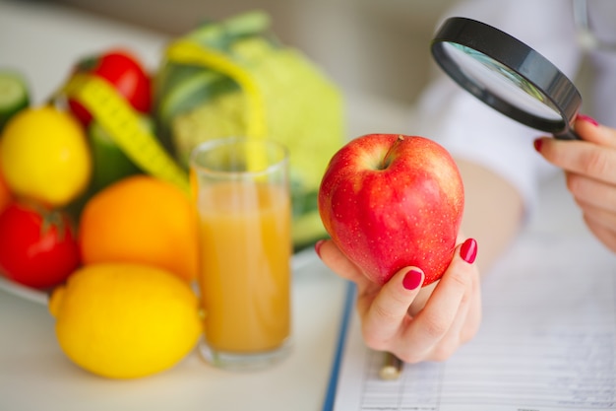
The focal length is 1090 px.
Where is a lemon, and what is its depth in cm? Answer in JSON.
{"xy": [126, 318], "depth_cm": 63.5}
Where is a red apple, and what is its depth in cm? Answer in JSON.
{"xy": [394, 205], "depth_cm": 54.0}
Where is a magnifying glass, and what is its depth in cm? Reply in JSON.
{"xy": [507, 76], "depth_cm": 56.6}
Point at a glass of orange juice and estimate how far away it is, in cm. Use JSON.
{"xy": [243, 249], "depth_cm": 65.7}
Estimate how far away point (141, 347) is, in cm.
63.9
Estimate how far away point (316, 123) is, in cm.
81.6
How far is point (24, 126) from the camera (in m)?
0.73
